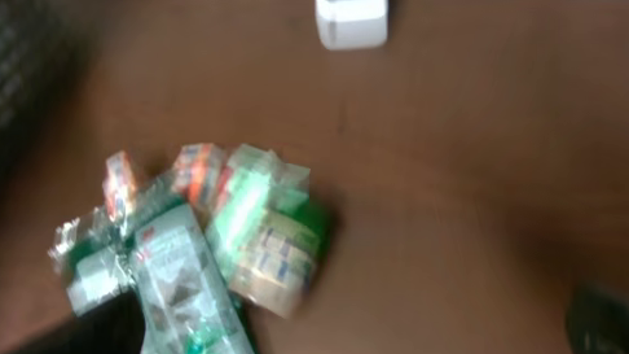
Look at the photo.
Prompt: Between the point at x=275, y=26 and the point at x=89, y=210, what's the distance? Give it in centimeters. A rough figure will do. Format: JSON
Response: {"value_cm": 34}

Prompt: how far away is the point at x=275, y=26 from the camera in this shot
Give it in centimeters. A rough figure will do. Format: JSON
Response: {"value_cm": 59}

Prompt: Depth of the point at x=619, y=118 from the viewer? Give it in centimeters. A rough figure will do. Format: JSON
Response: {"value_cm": 42}

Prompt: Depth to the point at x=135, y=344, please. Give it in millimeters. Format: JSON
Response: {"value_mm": 97}

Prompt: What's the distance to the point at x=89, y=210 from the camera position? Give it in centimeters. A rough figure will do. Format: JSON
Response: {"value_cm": 52}

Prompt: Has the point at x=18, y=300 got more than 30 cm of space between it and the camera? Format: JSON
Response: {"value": true}

